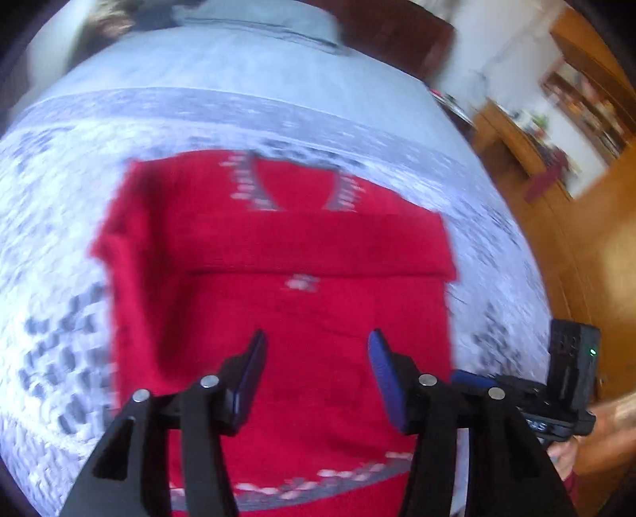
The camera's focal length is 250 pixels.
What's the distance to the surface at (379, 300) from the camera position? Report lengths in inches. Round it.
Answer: Depth: 12 inches.
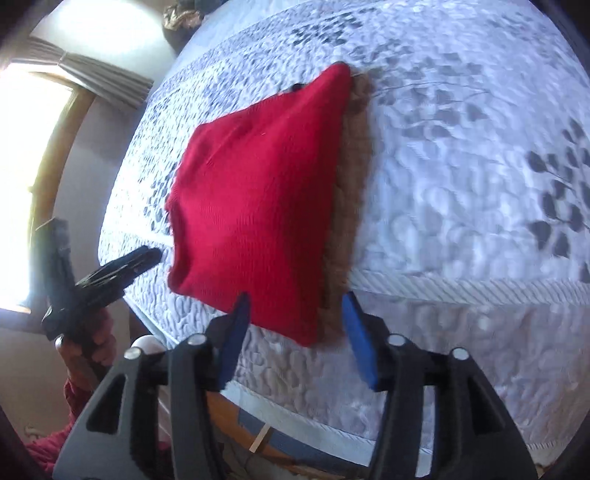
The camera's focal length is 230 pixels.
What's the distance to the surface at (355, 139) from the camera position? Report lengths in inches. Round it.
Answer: Depth: 8 inches.
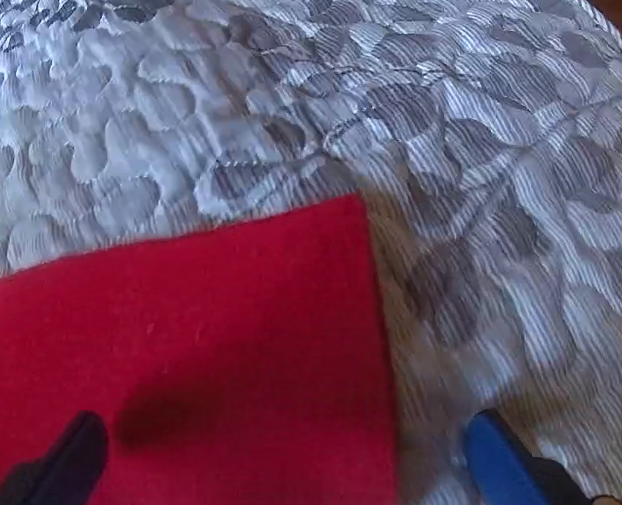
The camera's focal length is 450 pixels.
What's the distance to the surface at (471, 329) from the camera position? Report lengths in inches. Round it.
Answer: Depth: 5 inches.
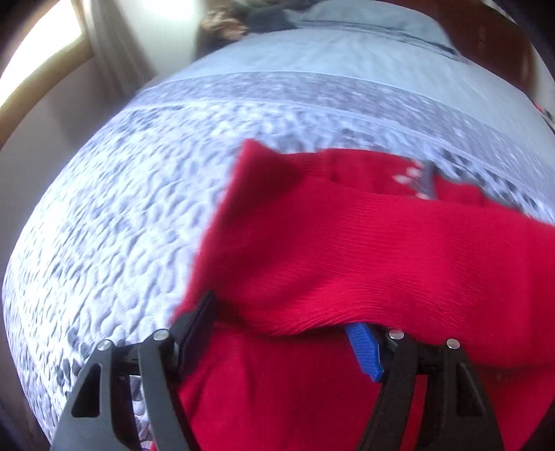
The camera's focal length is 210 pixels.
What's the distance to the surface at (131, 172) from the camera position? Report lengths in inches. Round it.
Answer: Depth: 9 inches.
